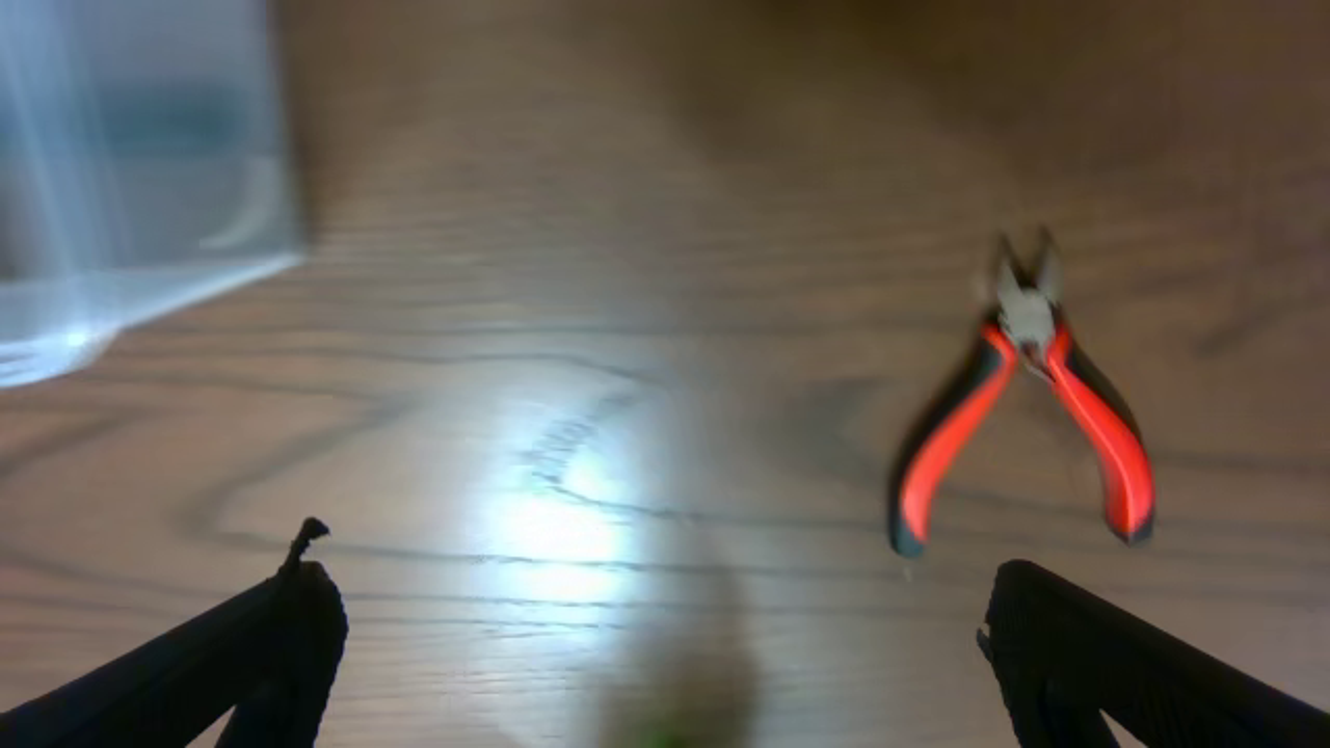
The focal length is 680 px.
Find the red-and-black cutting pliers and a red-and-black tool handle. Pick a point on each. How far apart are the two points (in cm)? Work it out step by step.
Red-and-black cutting pliers: pixel (1023, 331), depth: about 20.6 cm
Red-and-black tool handle: pixel (952, 416), depth: about 21.3 cm
Difference across the image: about 3.3 cm
Depth difference = 21.3 - 20.6 = 0.7 cm
Distance = sqrt(difference across the image^2 + depth difference^2) = sqrt(3.3^2 + 0.7^2) = 3.4 cm
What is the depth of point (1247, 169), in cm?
19.7
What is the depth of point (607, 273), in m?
0.220
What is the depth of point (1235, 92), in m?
0.192
